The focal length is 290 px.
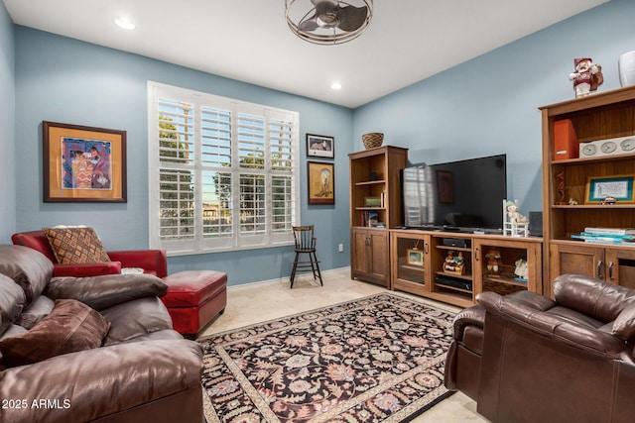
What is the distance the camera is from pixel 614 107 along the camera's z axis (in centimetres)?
251

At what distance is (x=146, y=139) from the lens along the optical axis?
11.2 ft

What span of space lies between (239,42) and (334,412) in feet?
11.1

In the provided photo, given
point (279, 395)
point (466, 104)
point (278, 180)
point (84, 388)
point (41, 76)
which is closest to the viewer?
point (84, 388)

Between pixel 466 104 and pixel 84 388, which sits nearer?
pixel 84 388

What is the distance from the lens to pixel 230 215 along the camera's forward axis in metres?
3.91

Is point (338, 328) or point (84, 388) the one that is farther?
point (338, 328)

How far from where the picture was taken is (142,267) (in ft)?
9.82

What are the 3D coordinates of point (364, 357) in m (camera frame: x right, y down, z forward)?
(0.35, 1.07, 2.16)

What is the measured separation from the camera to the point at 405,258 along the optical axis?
385cm

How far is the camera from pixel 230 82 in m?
3.98

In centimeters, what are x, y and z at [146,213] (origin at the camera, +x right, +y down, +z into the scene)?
(-198, 2, 340)

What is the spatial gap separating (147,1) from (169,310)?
2598mm

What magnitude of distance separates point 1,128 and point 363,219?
3999 mm

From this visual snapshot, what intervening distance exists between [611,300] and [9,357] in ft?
8.33

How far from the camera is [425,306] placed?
3.24 metres

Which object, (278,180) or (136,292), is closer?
(136,292)

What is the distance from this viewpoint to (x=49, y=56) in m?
2.92

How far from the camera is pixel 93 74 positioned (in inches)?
123

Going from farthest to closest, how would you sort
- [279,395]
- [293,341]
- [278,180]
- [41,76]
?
[278,180], [41,76], [293,341], [279,395]

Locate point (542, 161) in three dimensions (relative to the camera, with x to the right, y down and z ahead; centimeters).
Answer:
(207, -46, 270)

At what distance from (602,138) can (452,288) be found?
1962mm

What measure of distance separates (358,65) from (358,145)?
66.3 inches
